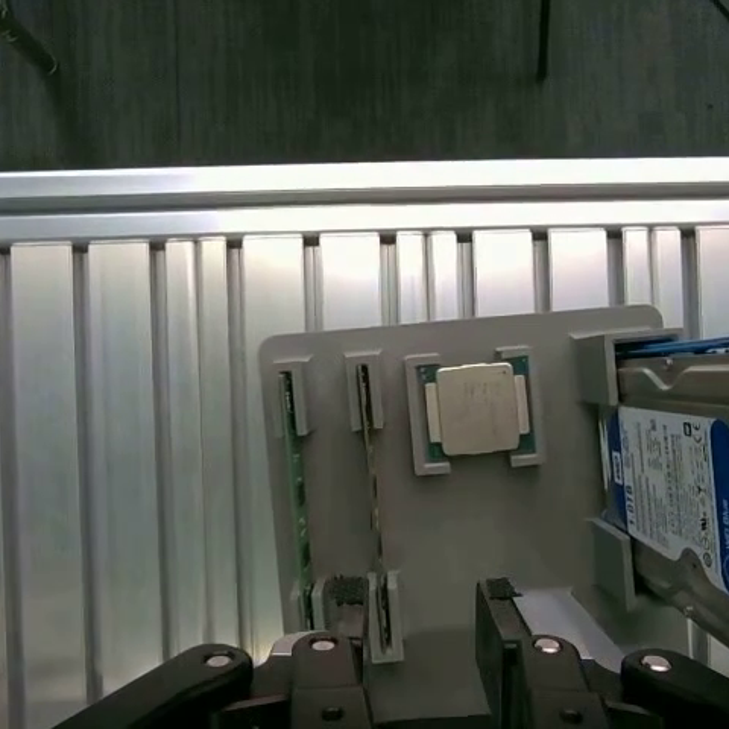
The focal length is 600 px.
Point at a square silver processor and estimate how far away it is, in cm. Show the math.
Location: (477, 394)
Edges: (474, 364), (482, 454)
Size in the image = sqrt((482 - 474)^2 + (454 - 364)^2) = 90 px
Actual size: about 4.3 cm
Distance = focal length * actual size / size in the image = 600 * 4.3 / 90 = 28.7 cm
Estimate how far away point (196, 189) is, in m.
0.308
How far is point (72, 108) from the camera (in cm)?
113.6
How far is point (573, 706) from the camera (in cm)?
8.5
